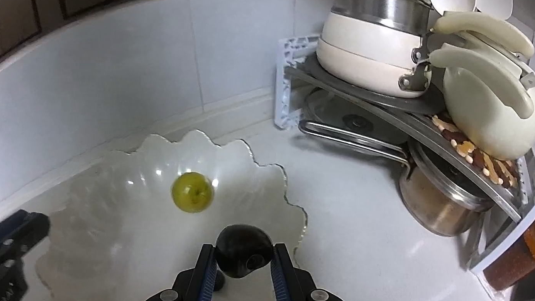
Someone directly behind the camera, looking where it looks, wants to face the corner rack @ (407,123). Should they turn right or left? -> right
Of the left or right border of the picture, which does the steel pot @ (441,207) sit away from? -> left
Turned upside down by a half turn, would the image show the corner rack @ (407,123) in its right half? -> no
